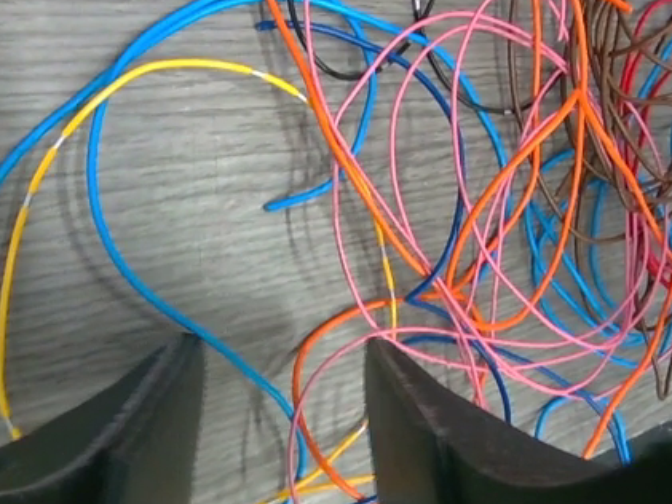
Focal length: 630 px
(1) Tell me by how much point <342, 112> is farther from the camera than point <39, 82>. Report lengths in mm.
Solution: 30 millimeters
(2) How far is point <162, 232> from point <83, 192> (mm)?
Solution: 20 millimeters
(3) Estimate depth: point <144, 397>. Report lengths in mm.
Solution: 100 millimeters
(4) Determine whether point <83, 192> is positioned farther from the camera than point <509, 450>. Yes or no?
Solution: Yes
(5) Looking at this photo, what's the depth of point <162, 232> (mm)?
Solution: 144 millimeters
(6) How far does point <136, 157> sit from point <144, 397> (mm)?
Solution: 61 millimeters
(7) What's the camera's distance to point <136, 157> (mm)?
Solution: 139 millimeters
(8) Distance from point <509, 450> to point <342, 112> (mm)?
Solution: 98 millimeters
